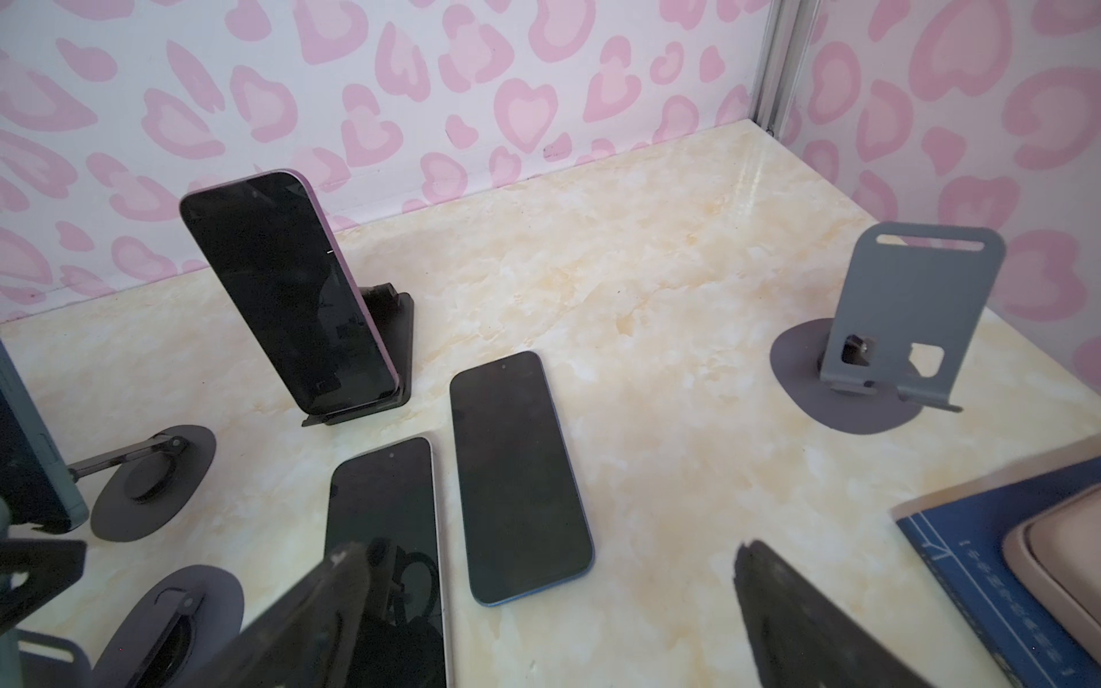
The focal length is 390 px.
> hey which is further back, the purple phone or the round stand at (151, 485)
The round stand
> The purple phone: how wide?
7.3 cm
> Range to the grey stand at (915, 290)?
19.3 cm
